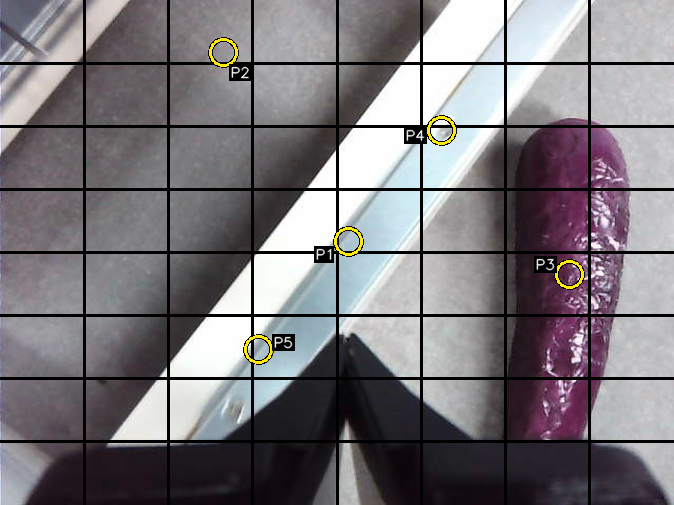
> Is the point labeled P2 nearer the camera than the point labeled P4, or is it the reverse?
The point labeled P4 is nearer.
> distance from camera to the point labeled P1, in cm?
Roughly 17.2 cm.
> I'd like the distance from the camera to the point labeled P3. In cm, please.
I'd say 19.0 cm.
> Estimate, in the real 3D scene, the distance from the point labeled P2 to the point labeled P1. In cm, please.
Roughly 10.8 cm.
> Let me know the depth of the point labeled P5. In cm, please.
16.8 cm.
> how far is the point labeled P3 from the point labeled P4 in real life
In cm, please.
They're about 7.7 cm apart.
